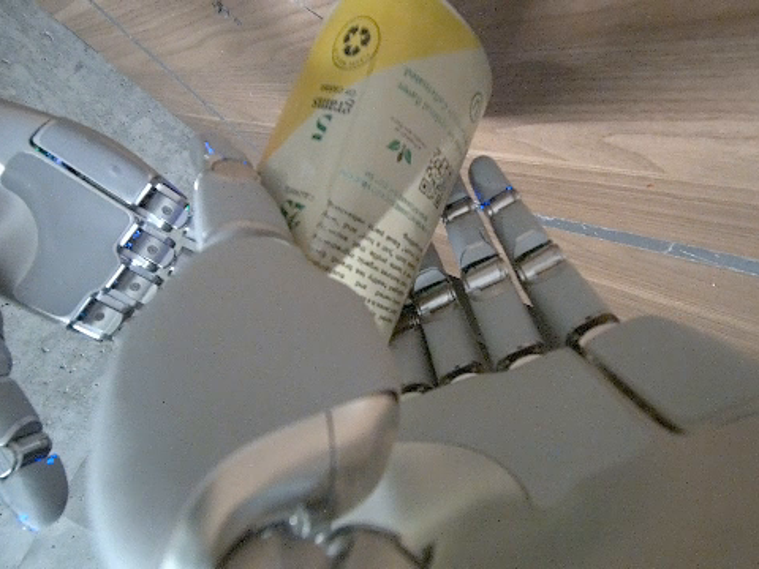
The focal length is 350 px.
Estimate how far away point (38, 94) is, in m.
0.53
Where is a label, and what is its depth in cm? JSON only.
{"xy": [386, 101], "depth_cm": 9.7}
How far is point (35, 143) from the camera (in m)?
0.16
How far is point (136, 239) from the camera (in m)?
0.19
